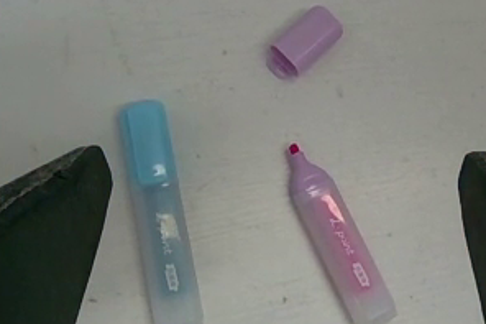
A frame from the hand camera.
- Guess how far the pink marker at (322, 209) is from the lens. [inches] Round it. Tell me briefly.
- The estimated depth of the pink marker at (322, 209) from the camera is 13 inches.
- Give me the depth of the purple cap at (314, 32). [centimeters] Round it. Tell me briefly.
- In camera coordinates, the purple cap at (314, 32) has a depth of 36 centimeters.
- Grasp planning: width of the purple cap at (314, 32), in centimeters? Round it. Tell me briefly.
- For the purple cap at (314, 32), the width is 2 centimeters.
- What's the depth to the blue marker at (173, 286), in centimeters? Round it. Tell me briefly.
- The distance from the camera to the blue marker at (173, 286) is 31 centimeters.
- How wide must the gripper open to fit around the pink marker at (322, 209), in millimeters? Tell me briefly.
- Measured across, the pink marker at (322, 209) comes to 24 millimeters.
